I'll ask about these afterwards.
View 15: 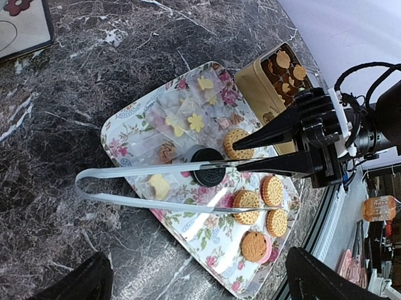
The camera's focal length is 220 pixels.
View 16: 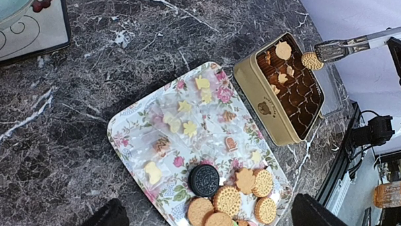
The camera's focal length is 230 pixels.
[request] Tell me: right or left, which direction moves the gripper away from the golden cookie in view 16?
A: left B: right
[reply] A: left
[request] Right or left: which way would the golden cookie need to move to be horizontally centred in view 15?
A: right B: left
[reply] B: left
